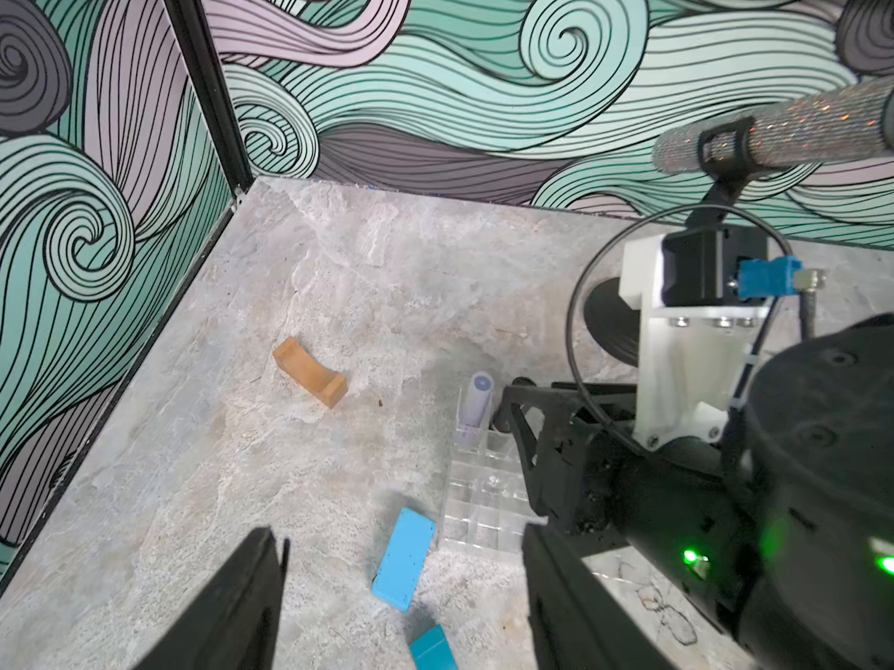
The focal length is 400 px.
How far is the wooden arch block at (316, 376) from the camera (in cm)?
39.5
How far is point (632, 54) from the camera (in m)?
0.448
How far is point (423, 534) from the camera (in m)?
0.298
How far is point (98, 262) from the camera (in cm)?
40.2
